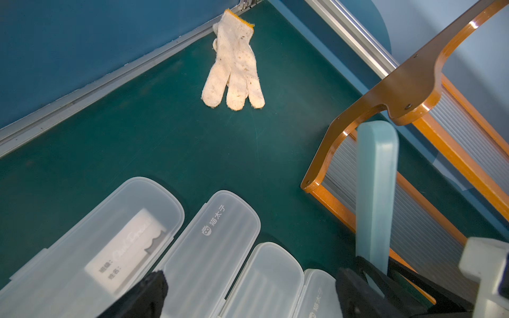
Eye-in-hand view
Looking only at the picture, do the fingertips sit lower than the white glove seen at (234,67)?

Yes.

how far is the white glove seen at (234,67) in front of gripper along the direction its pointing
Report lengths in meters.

Roughly 0.279 m.

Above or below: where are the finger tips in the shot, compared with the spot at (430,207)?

The finger tips appear below the spot at (430,207) in the shot.

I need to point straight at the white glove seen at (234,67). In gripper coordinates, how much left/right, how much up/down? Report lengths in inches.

Move the gripper 1.1 in to the left and 3.9 in up.

